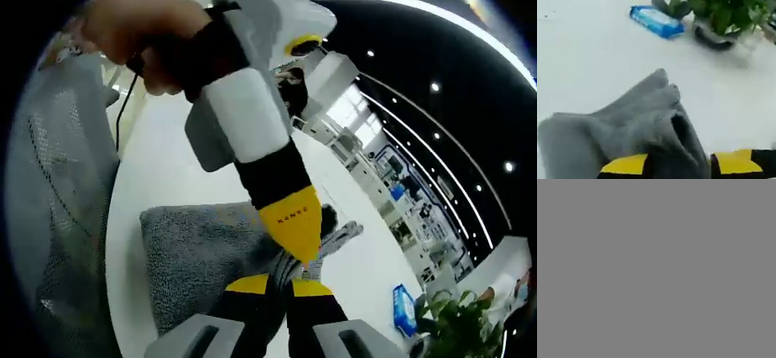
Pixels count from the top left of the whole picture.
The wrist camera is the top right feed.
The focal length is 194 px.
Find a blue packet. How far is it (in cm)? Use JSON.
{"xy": [657, 21], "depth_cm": 57.5}
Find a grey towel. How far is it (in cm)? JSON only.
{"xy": [575, 153], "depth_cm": 11.6}
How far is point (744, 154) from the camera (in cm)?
12.7
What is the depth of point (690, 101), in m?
0.378
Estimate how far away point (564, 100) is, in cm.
24.5
